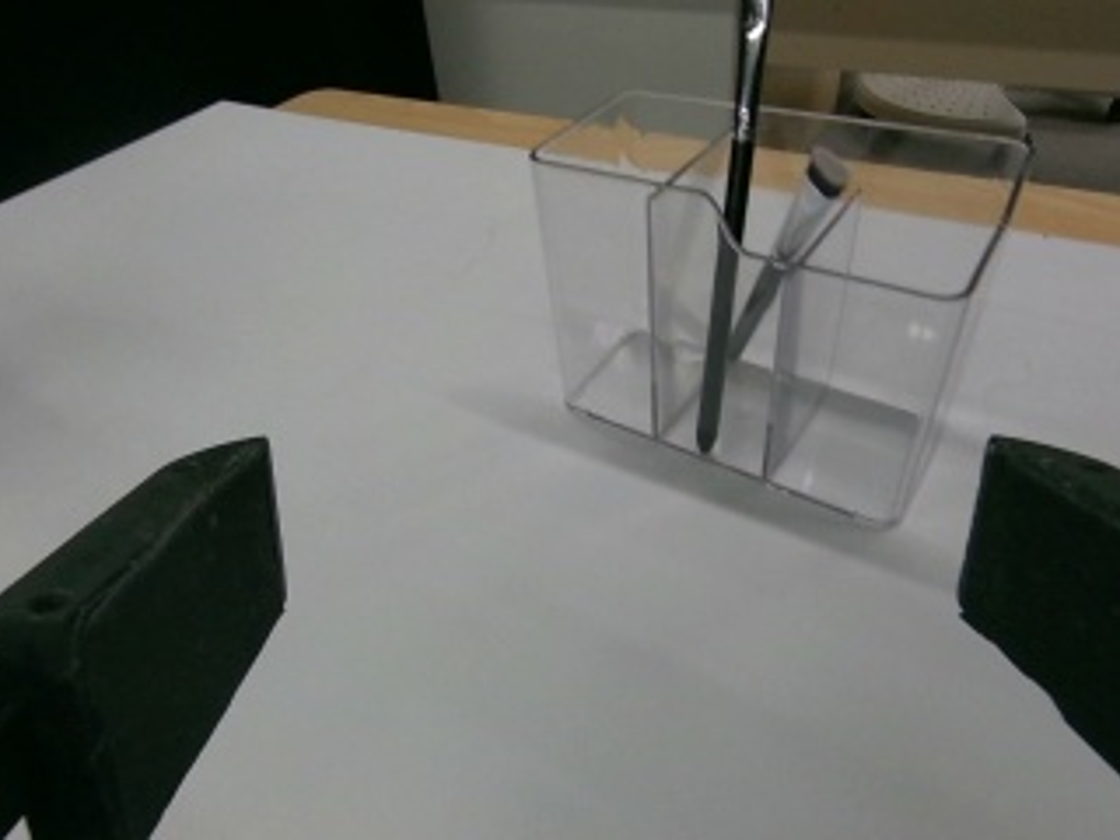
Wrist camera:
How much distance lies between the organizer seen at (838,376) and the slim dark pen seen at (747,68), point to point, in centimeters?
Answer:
Straight line: 10.0 centimeters.
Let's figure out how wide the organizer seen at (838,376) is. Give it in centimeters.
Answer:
It's about 12.7 centimeters across.
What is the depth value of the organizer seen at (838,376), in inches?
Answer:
Somewhere near 8.2 inches.
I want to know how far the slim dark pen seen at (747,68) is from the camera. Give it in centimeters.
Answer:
Roughly 23.1 centimeters from the viewpoint.
